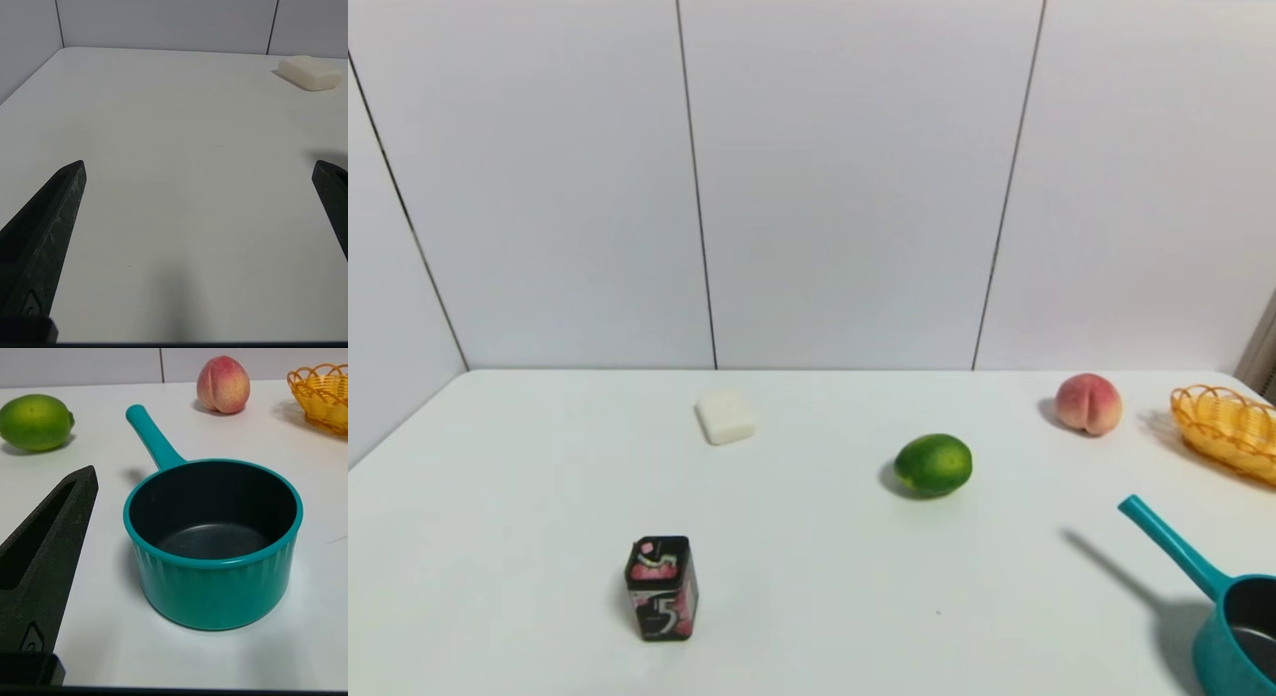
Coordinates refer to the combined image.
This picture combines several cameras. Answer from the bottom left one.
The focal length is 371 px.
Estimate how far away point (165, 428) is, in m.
0.473
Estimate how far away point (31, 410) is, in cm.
39.5
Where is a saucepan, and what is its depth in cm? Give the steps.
Position in the image: (212, 542)
Edges: (153, 606), (226, 459)
Apparent size = sqrt((226 - 153)^2 + (606 - 459)^2) = 164 px
Real size ≈ 11.6 cm
Distance from the camera = focal length * real size / apparent size = 371 * 11.6 / 164 = 26.2 cm
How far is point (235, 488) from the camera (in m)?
0.285
